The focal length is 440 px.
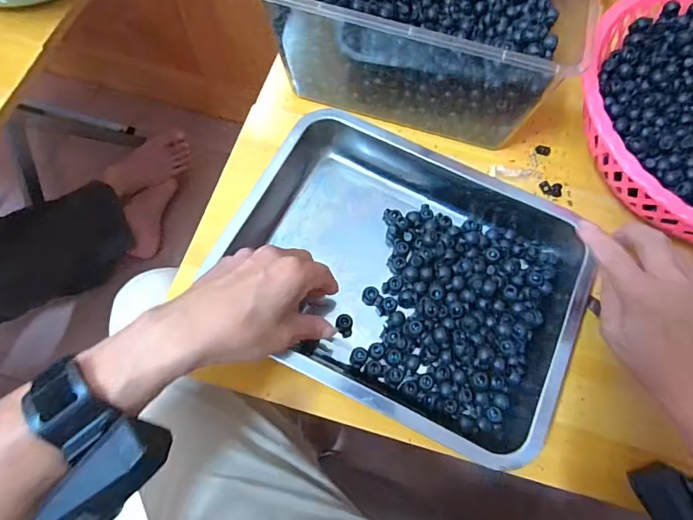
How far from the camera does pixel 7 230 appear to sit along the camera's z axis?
0.754m

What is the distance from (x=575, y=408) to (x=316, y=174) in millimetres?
336

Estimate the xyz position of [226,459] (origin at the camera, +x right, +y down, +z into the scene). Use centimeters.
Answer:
(-11.1, 18.6, 41.4)

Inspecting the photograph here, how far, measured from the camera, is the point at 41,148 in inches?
41.17

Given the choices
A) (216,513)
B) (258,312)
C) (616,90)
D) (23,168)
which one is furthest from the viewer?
(23,168)

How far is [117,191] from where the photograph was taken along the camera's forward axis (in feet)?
2.837

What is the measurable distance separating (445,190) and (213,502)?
0.376 m

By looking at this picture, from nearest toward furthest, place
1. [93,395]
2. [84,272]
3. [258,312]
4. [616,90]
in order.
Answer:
[93,395] → [258,312] → [616,90] → [84,272]

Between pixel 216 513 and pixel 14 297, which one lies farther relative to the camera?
pixel 14 297

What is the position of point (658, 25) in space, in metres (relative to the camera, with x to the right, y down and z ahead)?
(0.326, -0.244, 0.452)

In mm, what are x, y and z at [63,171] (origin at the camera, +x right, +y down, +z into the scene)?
(-691, -217, 1096)

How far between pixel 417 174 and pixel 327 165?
97 millimetres

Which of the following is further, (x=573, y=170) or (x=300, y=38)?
(x=573, y=170)

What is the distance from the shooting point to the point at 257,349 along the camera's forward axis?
30.9 centimetres

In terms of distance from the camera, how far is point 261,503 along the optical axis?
1.336 feet

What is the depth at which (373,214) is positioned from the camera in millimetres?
460

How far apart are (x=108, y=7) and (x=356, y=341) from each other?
101.8 cm

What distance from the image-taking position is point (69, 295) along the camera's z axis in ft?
2.736

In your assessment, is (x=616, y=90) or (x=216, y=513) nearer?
(x=216, y=513)

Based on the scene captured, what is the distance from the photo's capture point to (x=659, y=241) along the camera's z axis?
343 millimetres

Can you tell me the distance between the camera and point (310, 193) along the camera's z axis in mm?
462

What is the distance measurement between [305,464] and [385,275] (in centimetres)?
21.4

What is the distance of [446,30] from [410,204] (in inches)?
8.16
